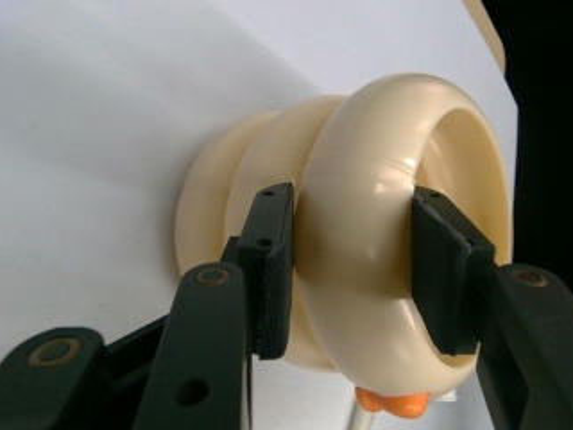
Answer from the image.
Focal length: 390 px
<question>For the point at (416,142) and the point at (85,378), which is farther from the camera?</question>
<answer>The point at (416,142)</answer>
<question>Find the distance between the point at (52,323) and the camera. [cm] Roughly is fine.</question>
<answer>Approx. 13 cm</answer>
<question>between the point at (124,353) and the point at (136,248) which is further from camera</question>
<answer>The point at (136,248)</answer>
